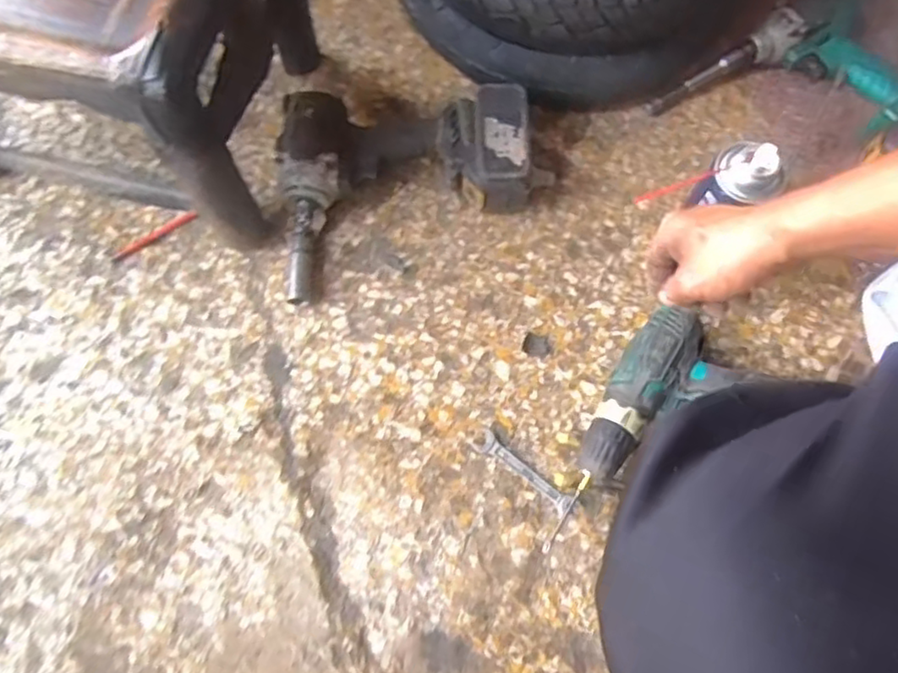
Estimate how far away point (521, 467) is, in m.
0.60
